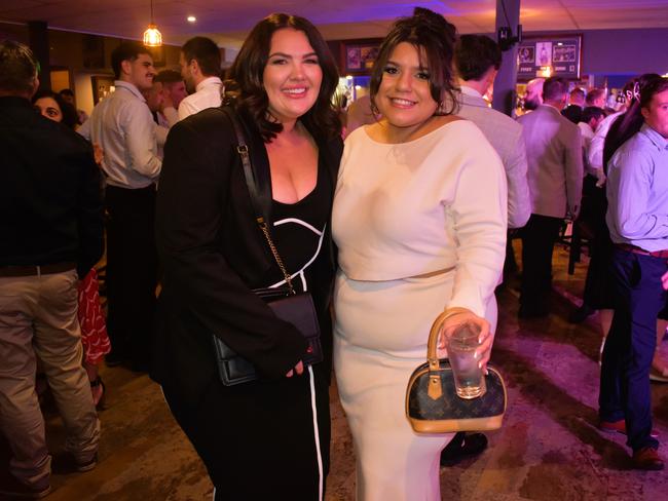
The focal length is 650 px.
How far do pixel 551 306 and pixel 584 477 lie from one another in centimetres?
258

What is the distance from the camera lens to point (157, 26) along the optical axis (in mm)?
10617

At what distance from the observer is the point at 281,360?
1559mm

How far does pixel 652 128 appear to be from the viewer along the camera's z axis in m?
2.69

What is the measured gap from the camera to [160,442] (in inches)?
122

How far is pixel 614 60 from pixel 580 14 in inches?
130

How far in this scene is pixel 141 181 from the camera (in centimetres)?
385

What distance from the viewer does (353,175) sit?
177 centimetres

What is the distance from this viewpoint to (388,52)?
5.72 ft

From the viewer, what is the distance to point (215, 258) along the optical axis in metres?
1.51

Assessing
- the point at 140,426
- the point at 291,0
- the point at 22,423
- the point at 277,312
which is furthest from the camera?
the point at 291,0

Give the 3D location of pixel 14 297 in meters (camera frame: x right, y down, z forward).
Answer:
(-1.24, 0.18, 2.50)

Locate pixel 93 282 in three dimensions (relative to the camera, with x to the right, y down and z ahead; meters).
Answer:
(-1.20, 0.16, 3.21)

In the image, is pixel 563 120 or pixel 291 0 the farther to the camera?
pixel 291 0

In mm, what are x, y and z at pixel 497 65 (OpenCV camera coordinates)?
(804, -909, 3166)

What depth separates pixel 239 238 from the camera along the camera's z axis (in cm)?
157

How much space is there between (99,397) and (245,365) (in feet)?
7.05

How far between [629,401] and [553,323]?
2007 mm

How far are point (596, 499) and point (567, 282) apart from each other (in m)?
3.52

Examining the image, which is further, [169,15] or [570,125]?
[169,15]

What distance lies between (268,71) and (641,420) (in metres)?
2.22

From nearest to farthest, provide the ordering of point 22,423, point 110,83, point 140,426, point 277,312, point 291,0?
point 277,312 < point 22,423 < point 140,426 < point 291,0 < point 110,83

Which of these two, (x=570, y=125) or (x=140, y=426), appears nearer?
(x=140, y=426)
